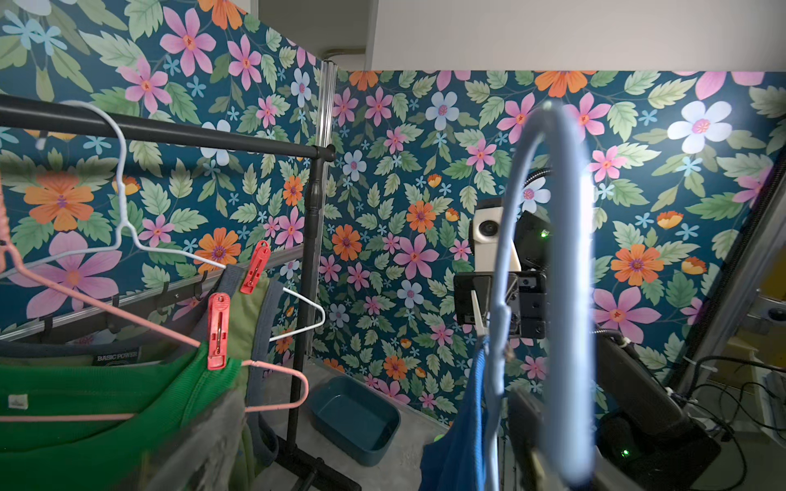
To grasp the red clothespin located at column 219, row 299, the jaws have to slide left.
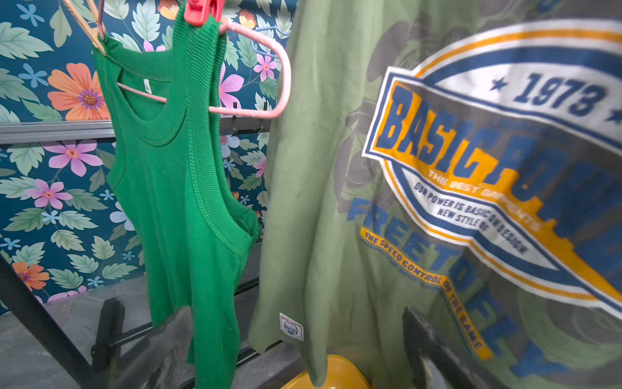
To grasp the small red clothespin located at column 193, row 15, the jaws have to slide left.
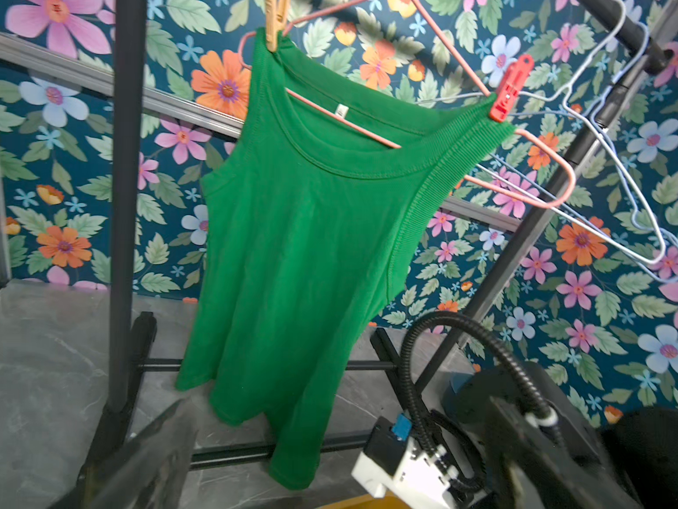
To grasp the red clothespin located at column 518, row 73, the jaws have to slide right.
